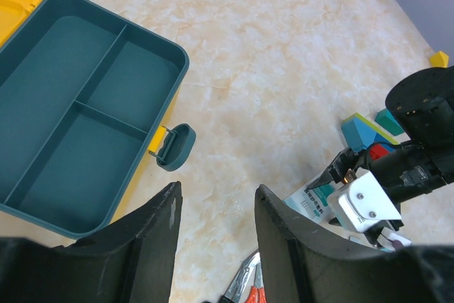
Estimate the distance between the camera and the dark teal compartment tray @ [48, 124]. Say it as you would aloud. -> ten inches
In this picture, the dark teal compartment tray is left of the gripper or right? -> left
